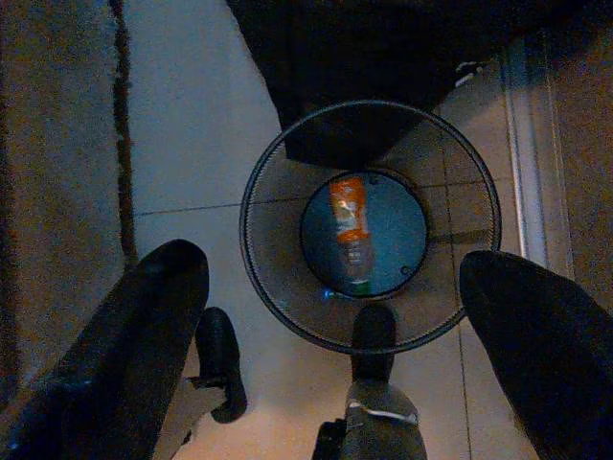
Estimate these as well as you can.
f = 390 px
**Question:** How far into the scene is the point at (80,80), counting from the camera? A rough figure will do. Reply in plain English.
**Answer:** 58 cm from the camera.

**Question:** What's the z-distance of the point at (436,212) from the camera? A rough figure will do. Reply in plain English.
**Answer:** It's roughly 59 cm from the lens.

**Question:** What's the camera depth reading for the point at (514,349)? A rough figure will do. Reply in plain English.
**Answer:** It's about 8 cm away.

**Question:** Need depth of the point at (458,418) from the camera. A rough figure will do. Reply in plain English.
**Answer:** 60 cm from the camera.

